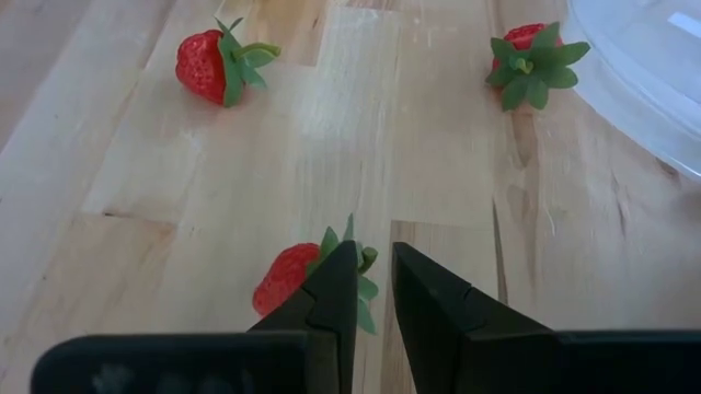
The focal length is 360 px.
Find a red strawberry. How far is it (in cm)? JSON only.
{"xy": [286, 277], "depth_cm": 11.6}
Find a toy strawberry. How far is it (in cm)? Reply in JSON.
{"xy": [217, 64], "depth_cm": 15.3}
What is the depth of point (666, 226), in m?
0.151
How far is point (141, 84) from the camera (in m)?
0.176
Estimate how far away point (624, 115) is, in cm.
15.5
